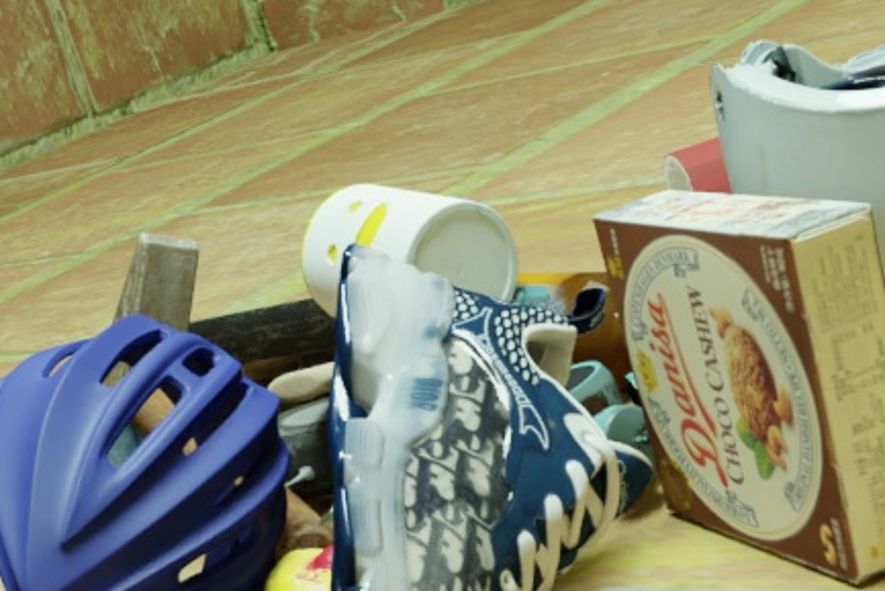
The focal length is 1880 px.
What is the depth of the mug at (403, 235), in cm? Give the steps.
Opposite edges: (301, 255), (514, 239)
Physical span ≈ 12.3 cm
Apparent span = √((514 − 301)² + (255 − 239)²) = 214 px
Depth = focal length × physical span ÷ apparent span = 1880 × 12.3 ÷ 214 = 108.1 cm
